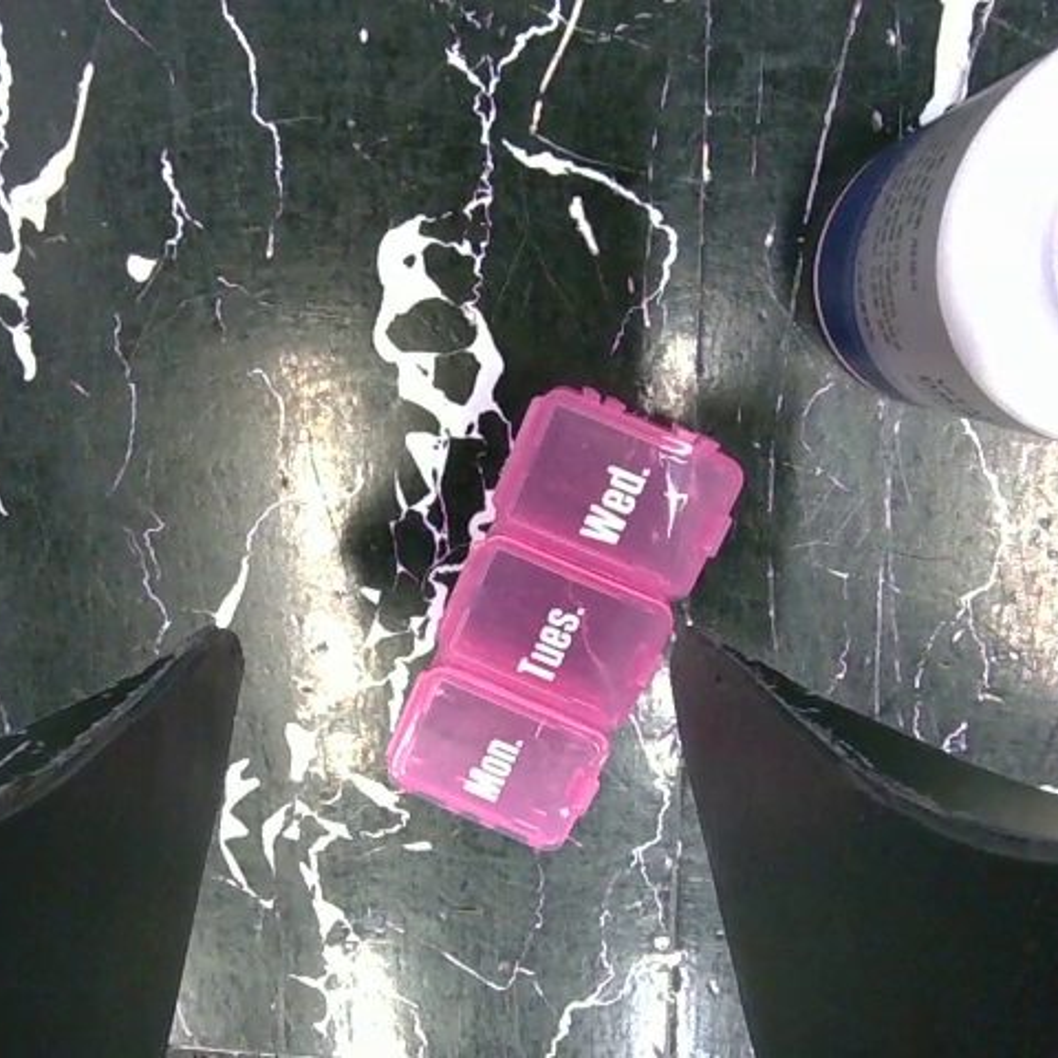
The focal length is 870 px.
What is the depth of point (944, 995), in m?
0.07
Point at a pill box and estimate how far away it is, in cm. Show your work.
Pixel: (510, 765)
Edges: (402, 715), (589, 800)
Span in the image = √((589 - 402)² + (800 - 715)²) = 205 px
True span ≈ 4.0 cm
Depth = focal length × true span / span in the image = 870 × 4.0 / 205 = 17.0 cm
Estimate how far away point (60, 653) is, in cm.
20.1
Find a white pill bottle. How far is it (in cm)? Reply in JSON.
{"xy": [990, 258], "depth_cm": 9.8}
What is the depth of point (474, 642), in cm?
16.3
